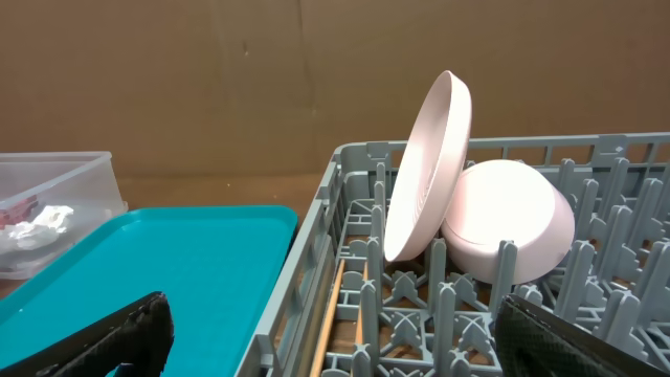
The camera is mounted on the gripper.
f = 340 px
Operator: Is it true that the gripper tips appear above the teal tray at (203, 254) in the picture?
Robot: No.
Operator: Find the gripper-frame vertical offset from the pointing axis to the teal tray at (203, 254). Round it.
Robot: Shift 19 cm down.
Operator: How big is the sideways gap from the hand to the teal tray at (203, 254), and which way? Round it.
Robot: It comes to 17 cm to the left.
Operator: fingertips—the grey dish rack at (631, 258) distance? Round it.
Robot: roughly 37 cm
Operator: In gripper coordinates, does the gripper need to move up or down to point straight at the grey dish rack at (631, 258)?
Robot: The gripper should go down.
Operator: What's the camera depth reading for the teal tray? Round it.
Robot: Maybe 44 cm.
